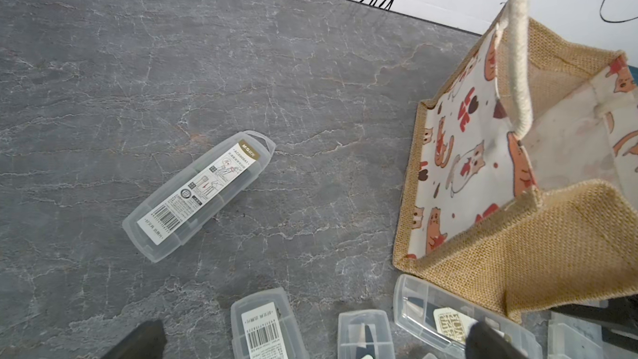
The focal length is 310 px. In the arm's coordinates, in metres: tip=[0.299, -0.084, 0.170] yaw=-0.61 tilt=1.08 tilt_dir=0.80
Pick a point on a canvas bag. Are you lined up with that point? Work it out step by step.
Canvas bag: at (528, 237)
Spot straight below the gripper: (255, 357)
Error right in the picture ≈ 0.204 m
Error up in the picture ≈ 0.076 m
Picture right, in the arm's axes = (cos(yaw), sin(yaw)) = (cos(-0.61), sin(-0.61)) = (0.820, -0.573)
Picture up, in the arm's axes = (-sin(yaw), cos(yaw)) = (0.573, 0.820)
Move = error right * picture right + error up * picture up = 0.204 * (0.820, -0.573) + 0.076 * (0.573, 0.820) = (0.211, -0.055) m
Target = tip + move = (0.299, -0.084) + (0.211, -0.055) = (0.510, -0.139) m
Length of the move = sqrt(0.211^2 + (-0.055)^2) = 0.218 m
Lined up (within 0.02 m)? 0.218 >= 0.02, so no
